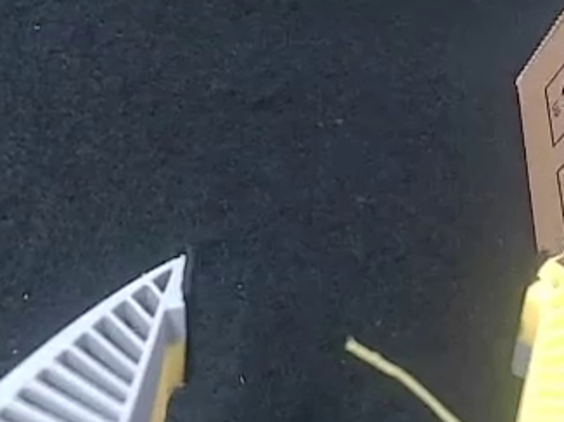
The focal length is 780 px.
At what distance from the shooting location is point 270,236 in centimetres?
21.3

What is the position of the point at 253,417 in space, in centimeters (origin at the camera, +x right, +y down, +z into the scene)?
(-0.7, 4.8, 18.5)

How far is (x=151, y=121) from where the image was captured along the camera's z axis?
0.23 metres

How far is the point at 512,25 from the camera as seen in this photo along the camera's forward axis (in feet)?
0.93

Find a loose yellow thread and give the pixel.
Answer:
(428, 398)

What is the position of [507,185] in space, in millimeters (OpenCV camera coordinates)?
(69, -8, 241)

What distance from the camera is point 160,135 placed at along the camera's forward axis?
22.4 centimetres

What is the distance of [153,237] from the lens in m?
0.20

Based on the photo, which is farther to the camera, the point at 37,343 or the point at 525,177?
the point at 525,177

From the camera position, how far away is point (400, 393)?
0.20 metres

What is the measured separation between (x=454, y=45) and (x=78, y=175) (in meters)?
0.14

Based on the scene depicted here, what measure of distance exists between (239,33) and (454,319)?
11.3 centimetres

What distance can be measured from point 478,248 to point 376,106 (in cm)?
5.5

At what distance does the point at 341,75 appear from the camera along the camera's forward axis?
0.25 m

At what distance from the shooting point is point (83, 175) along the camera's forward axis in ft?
0.69

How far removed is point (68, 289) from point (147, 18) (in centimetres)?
9.8

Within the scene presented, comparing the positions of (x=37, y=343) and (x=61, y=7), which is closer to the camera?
(x=37, y=343)
